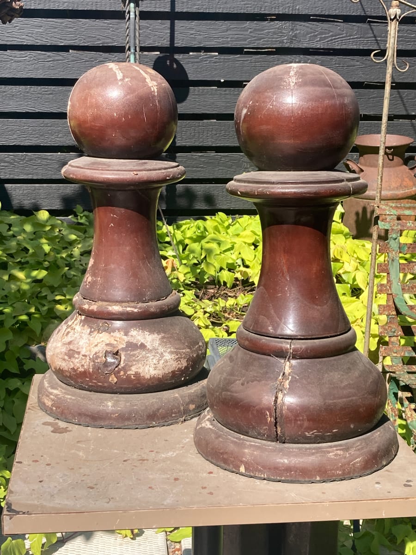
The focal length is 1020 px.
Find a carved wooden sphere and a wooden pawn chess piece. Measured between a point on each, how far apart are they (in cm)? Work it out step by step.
Carved wooden sphere: at (296, 118), depth ≈ 155.6 cm
Wooden pawn chess piece: at (297, 300), depth ≈ 162.7 cm
Difference across the image ≈ 28.0 cm
Depth difference = 162.7 - 155.6 = 7.1 cm
Distance = sqrt(difference across the image^2 + depth difference^2) = sqrt(28.0^2 + 7.1^2) = 28.9 cm
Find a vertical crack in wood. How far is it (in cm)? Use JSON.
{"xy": [281, 396], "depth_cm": 157.3}
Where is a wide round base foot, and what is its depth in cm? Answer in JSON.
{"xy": [295, 454], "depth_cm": 156.3}
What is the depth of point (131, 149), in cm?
177.7
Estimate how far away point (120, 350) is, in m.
1.778
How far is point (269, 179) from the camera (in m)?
1.573
